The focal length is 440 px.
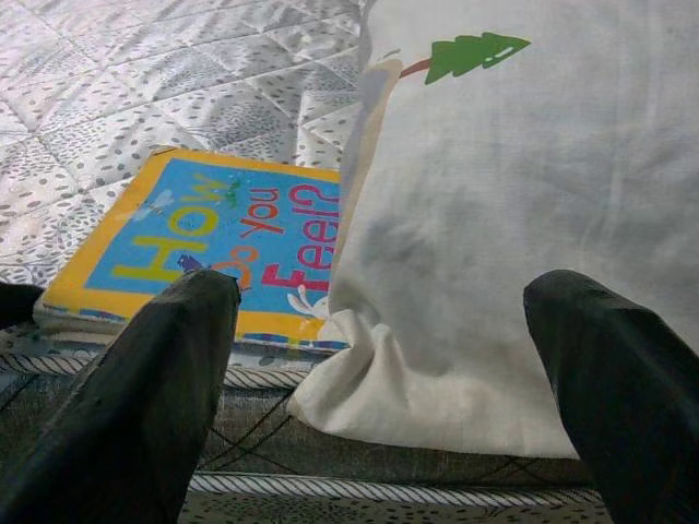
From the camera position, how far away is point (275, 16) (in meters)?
0.594

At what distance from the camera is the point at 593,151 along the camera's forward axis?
17.5cm

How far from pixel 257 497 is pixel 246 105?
339 millimetres

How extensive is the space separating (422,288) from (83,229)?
9.45 inches

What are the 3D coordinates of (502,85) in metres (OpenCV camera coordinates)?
(0.065, -0.074, 0.190)

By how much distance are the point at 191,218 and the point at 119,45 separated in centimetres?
33.7

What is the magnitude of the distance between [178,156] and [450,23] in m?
0.234

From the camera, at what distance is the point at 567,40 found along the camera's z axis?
0.193 m

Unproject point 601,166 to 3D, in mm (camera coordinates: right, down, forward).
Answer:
(98, -36, 174)

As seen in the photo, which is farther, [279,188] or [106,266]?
[279,188]

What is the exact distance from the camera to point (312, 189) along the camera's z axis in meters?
0.340

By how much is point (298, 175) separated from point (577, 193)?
22.4cm

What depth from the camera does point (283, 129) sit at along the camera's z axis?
0.410 metres

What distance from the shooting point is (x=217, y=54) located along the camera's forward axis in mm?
506

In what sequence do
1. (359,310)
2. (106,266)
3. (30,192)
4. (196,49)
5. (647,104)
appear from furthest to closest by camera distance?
(196,49) → (30,192) → (106,266) → (359,310) → (647,104)

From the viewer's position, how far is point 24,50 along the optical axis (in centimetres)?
49.1

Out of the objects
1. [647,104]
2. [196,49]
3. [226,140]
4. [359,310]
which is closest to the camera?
[647,104]

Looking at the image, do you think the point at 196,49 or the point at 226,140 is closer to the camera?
the point at 226,140

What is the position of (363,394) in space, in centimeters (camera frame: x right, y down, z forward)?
(0.6, 6.5, 21.2)

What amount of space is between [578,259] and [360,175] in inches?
3.93

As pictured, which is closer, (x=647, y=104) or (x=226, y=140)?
(x=647, y=104)

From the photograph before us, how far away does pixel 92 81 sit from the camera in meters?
0.447

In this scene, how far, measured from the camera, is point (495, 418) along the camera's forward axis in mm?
208
